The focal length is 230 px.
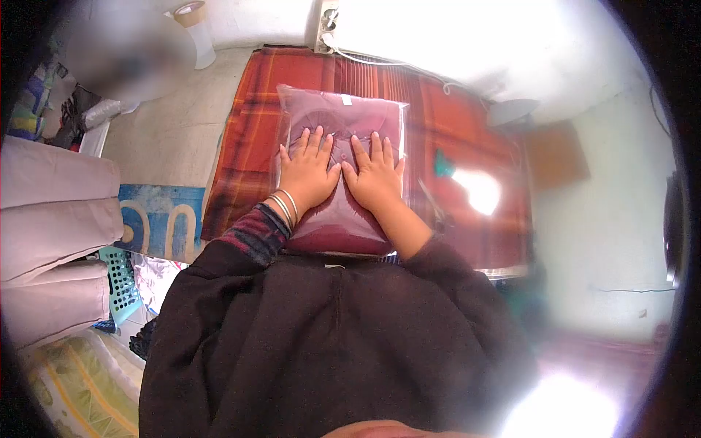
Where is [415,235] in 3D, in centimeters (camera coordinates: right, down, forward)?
(12.7, 1.2, 35.3)

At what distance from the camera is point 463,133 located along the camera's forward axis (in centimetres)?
55.7

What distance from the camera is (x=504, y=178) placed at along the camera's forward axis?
56.0cm

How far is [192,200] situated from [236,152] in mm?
158

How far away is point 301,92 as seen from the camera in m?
0.407

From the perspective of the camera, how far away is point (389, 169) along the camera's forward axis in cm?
40.2

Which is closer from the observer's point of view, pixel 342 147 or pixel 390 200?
pixel 390 200

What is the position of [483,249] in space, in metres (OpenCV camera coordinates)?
(0.417, 0.059, 0.546)

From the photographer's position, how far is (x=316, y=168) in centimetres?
37.7

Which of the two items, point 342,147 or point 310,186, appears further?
point 342,147

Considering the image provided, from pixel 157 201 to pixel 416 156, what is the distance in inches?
26.93

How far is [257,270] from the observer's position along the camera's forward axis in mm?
304

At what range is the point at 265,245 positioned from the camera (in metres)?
0.317

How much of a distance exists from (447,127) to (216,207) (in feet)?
2.143

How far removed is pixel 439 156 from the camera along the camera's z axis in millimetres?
541

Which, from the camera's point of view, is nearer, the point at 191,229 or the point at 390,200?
the point at 390,200

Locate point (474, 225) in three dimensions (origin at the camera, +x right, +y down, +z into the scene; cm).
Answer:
(37.9, -0.7, 53.9)

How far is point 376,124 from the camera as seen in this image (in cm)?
41.4

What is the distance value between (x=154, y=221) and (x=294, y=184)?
406 millimetres

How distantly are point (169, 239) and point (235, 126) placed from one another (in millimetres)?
321

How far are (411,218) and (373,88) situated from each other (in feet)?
1.379
